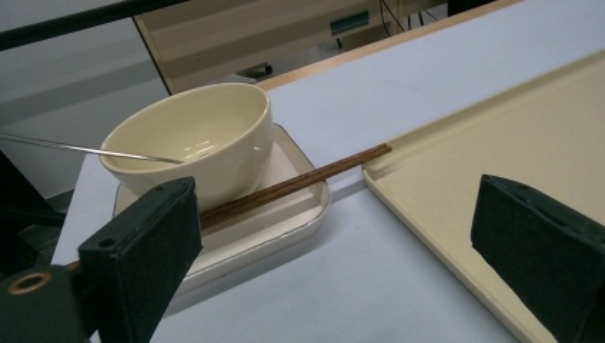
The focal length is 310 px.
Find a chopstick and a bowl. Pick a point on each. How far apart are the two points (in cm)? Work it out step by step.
Chopstick: pixel (221, 213), depth ≈ 20.4 cm
Bowl: pixel (204, 127), depth ≈ 27.1 cm
Offset across the image ≈ 7.3 cm
Depth offset = 27.1 - 20.4 = 6.7 cm
Straight-line distance = sqrt(offset across the image^2 + depth offset^2) = sqrt(7.3^2 + 6.7^2) = 9.9 cm
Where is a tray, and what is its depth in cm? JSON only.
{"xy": [525, 137], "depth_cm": 23.4}
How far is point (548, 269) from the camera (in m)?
0.07
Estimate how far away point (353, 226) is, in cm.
20.2
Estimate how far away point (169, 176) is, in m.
0.17
